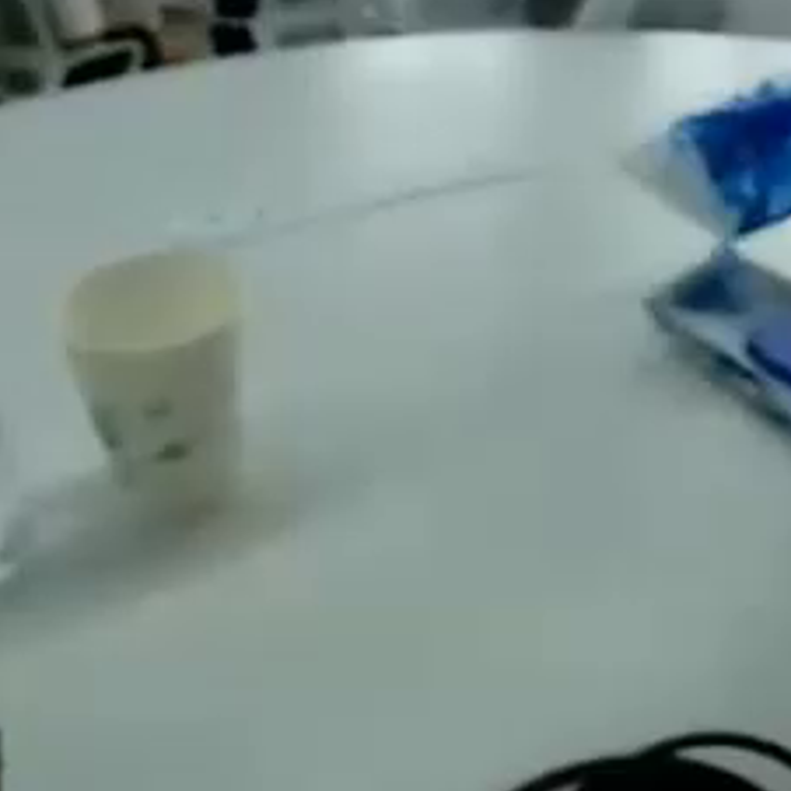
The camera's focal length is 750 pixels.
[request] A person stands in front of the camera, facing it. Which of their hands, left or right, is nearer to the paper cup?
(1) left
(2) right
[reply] 2
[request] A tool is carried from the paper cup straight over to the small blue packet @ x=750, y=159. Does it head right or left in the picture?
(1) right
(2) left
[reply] 1
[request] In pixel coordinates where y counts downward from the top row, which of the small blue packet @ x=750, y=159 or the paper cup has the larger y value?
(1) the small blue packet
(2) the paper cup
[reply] 2
